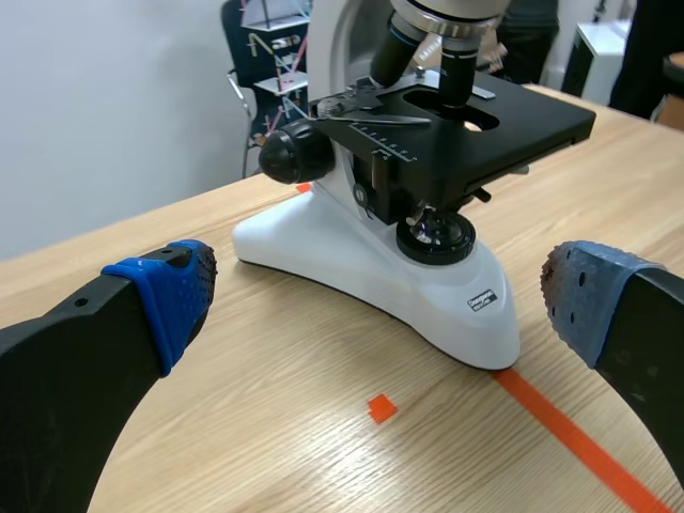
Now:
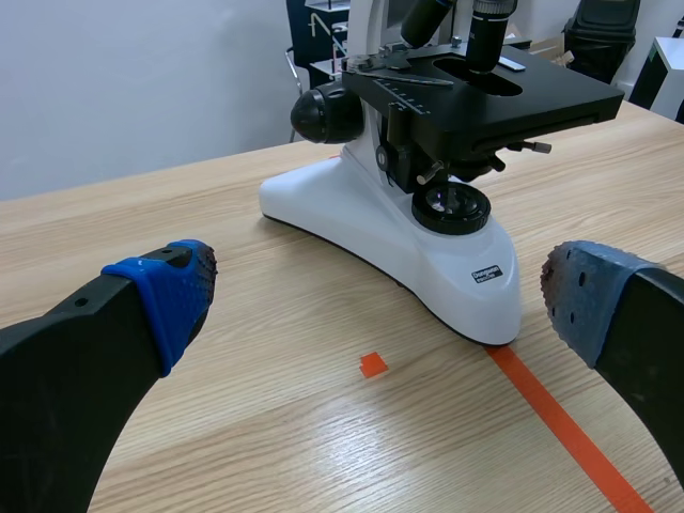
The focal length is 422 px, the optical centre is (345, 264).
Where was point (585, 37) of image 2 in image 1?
[514, 30]
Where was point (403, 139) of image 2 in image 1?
[389, 184]
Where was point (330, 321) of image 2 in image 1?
[330, 367]
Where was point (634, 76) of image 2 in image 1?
[563, 62]
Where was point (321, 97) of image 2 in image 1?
[288, 138]
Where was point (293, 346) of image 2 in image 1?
[296, 401]
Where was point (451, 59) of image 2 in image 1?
[419, 91]
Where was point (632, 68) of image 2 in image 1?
[560, 55]
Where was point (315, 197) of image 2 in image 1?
[294, 238]
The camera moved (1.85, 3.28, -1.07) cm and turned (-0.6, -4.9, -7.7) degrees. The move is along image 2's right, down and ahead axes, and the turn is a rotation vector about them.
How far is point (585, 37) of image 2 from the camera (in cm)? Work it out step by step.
In image 1: (514, 30)
Lens distortion: small
Corrected for the turn = (514, 30) rotated by (0.6, 4.9, 7.7) degrees = (591, 43)
Shift in x = 591 - 585 = 6 px, too small to triangulate
Depth ≈ 214.8 cm
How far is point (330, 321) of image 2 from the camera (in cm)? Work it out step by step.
In image 1: (330, 367)
Lens distortion: small
Corrected for the turn = (330, 367) rotated by (0.6, 4.9, 7.7) degrees = (353, 362)
Shift in y = 362 - 321 = 41 px
Pixels from centre = 362 - 264 = 98 px
Depth = (focal length · move down - pixels from centre · move ahead) / shift = (422 · 3.28 - 98 · (-1.07)) / 41 = (1384.16 - (-104.86)) / 41 = 1489.02 / 41 = 36.3 cm
